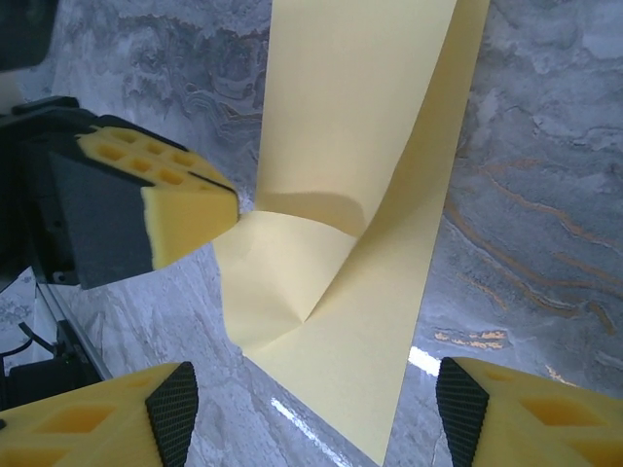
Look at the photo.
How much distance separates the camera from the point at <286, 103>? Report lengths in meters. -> The depth is 0.180 meters.
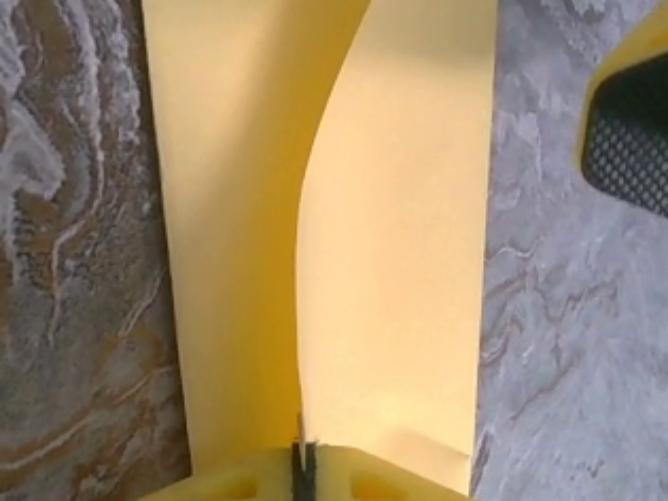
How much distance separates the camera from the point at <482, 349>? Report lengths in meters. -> The depth is 0.166 meters.
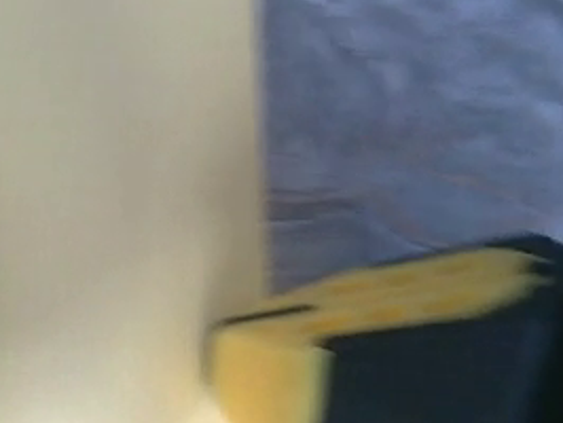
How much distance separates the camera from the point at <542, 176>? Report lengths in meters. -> The depth is 0.243 meters.
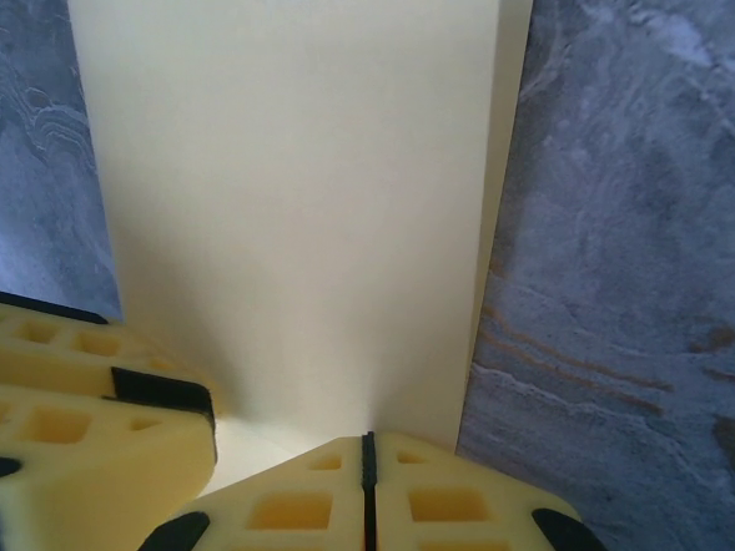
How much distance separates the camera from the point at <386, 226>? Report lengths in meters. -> The depth is 0.084 meters.
